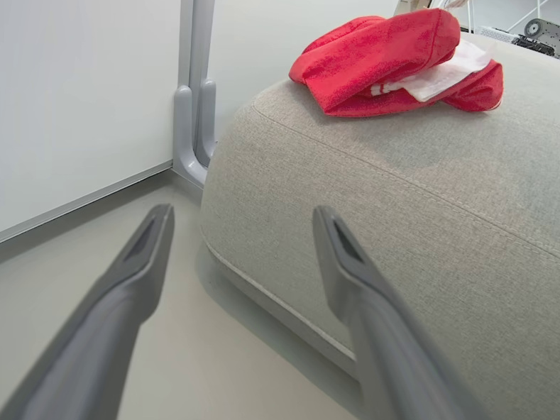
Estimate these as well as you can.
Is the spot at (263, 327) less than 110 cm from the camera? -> Yes.
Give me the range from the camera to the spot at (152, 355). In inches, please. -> That's 18.9 in.
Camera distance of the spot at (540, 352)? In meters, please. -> It's roughly 0.311 m from the lens.
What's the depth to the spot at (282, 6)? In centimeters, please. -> Looks like 77.0 cm.
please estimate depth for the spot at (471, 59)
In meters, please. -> Maybe 0.393 m.
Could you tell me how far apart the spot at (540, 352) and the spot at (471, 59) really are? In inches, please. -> They're about 11.6 in apart.
